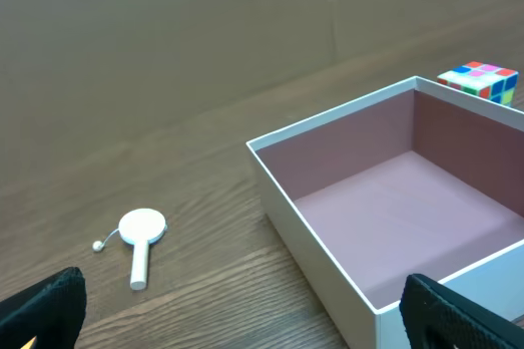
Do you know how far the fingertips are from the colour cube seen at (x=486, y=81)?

39.2 cm.

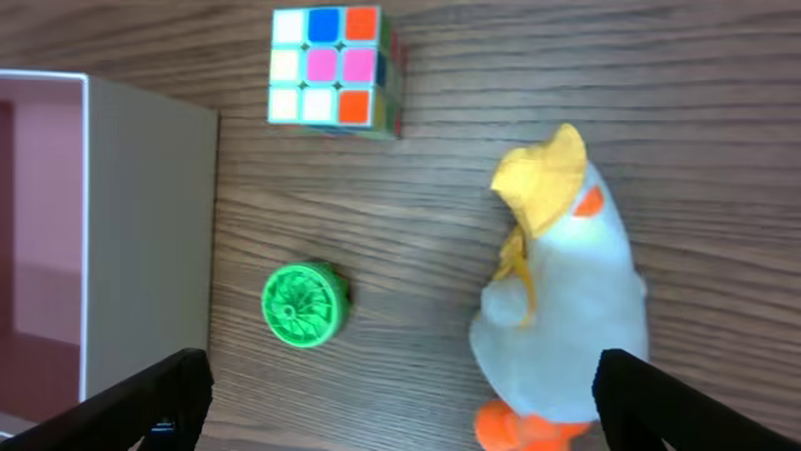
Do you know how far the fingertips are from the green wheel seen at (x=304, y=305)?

15.7 cm.

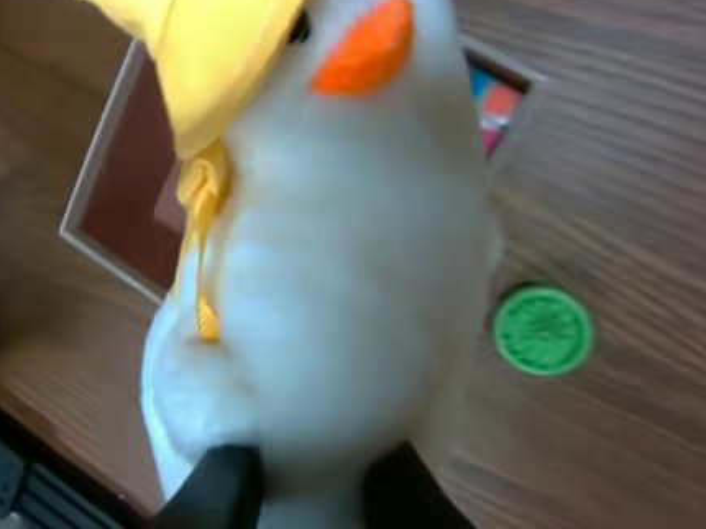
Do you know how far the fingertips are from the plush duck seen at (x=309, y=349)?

2.3 cm.

